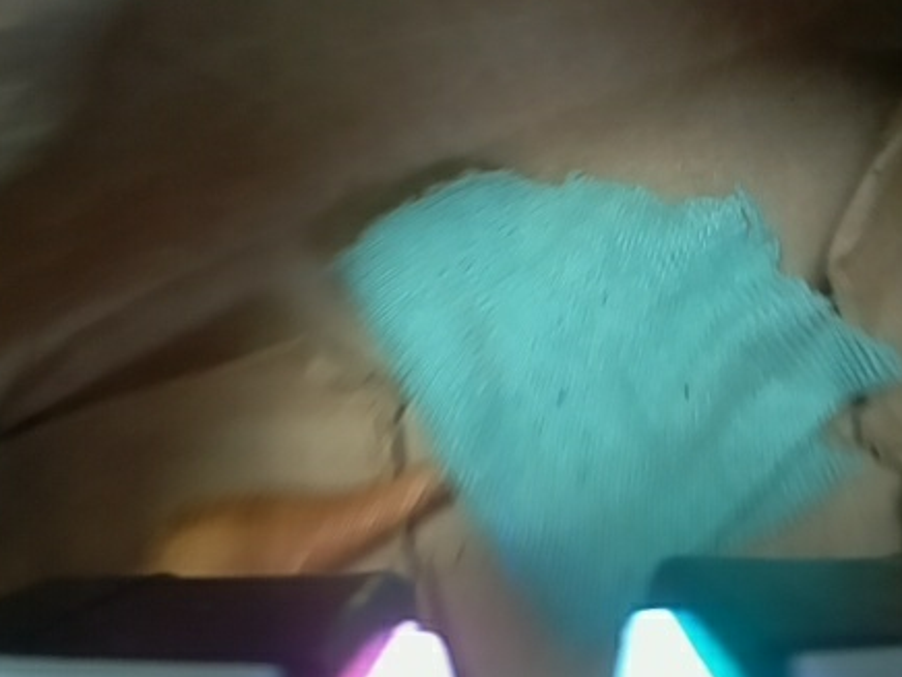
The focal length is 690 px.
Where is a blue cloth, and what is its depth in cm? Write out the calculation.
Position in the image: (621, 379)
Endpoints: (523, 178), (749, 538)
Apparent size = √((749 - 523)² + (538 - 178)²) = 425 px
Physical size ≈ 9.2 cm
Distance = focal length × physical size / apparent size = 690 × 9.2 / 425 = 14.9 cm
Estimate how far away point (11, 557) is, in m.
0.154
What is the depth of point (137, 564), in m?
0.156
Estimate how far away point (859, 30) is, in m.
0.141
